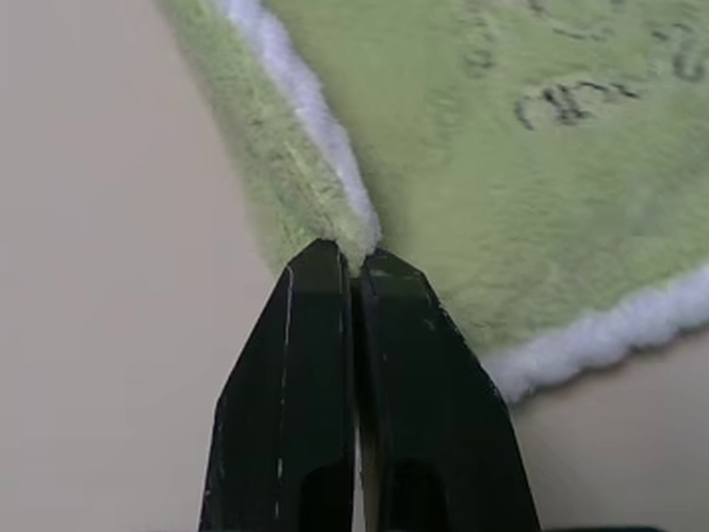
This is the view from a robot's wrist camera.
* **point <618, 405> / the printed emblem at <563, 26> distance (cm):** 8
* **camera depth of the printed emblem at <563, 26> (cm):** 16
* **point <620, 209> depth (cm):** 15
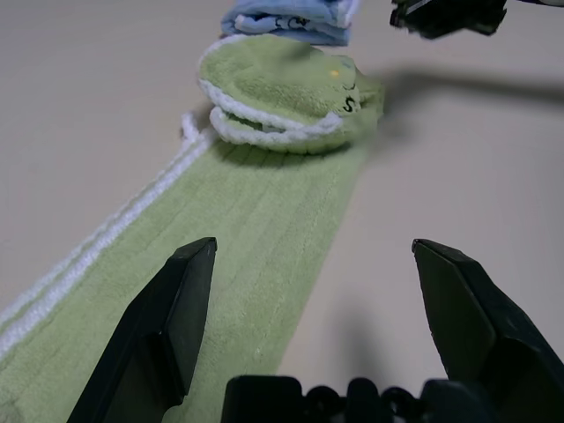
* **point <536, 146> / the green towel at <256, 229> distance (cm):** 25
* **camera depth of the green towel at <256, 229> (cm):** 21
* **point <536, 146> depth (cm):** 29
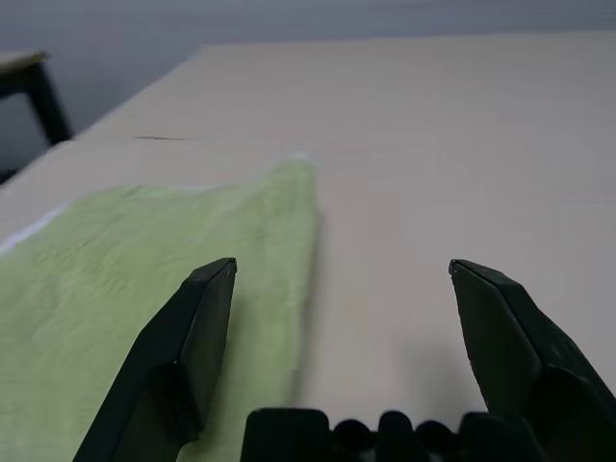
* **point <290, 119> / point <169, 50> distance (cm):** 66
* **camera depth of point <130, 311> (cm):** 20
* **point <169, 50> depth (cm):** 93
